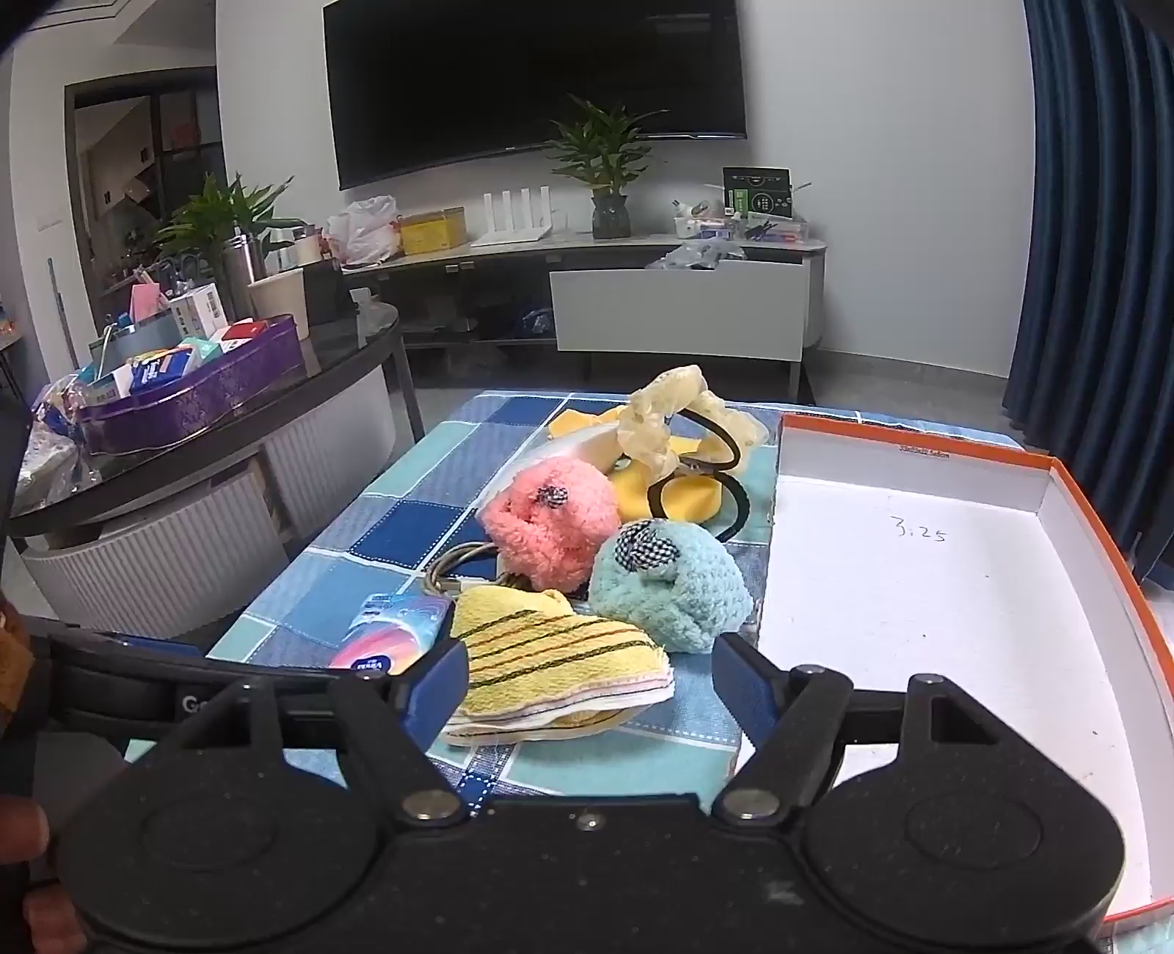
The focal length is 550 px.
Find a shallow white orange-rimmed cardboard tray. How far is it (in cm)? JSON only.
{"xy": [968, 561], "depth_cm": 29.2}
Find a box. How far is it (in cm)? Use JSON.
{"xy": [425, 233], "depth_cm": 152.0}
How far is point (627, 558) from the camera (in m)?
0.27
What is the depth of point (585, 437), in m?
0.34
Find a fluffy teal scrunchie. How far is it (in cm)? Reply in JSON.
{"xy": [662, 577], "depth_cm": 24.5}
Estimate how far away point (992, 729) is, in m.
0.06
